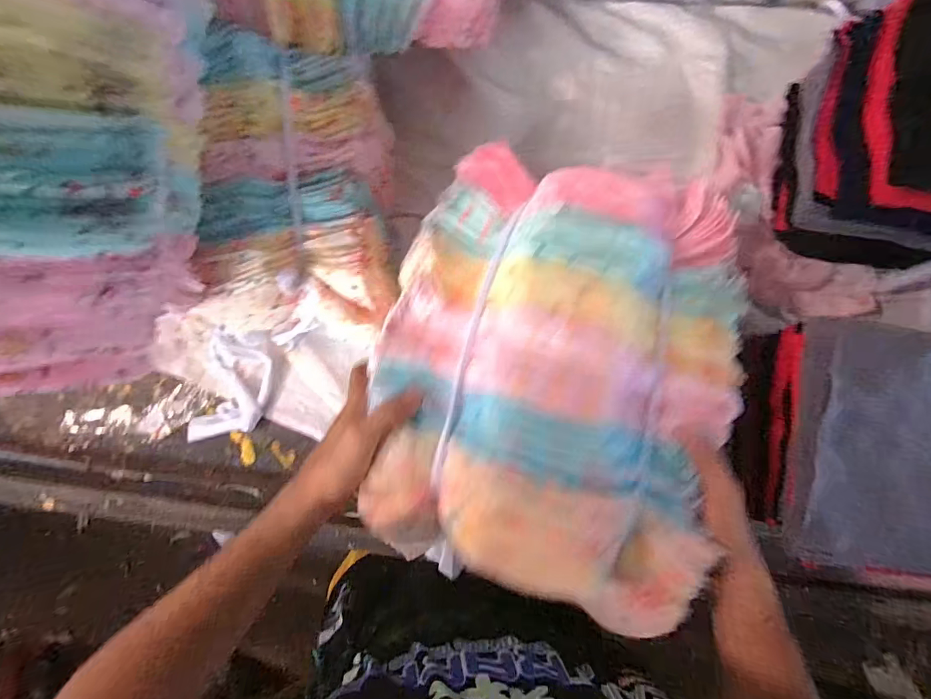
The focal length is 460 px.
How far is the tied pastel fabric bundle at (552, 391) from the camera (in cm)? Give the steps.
Opposite edges: (600, 167), (603, 627)
True size ≈ 41.0 cm
Size in pixels = √((603 − 600)² + (627 − 167)²) = 460 px
Distance from the camera = focal length × true size / size in pixels = 460 × 41.0 / 460 = 41.0 cm
